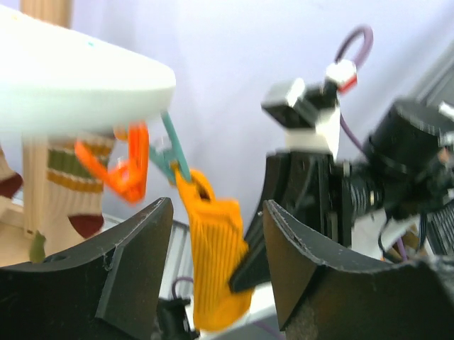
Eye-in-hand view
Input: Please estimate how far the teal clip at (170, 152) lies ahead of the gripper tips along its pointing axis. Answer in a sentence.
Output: Along the gripper's pointing direction, the teal clip at (170, 152) lies ahead of the fingertips by 2.1 inches.
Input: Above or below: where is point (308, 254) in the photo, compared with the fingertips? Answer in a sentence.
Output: Point (308, 254) appears below the fingertips in the photo.
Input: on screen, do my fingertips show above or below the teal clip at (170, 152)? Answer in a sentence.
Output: In the image, the fingertips are below the teal clip at (170, 152).
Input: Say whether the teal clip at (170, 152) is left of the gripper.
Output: Yes.
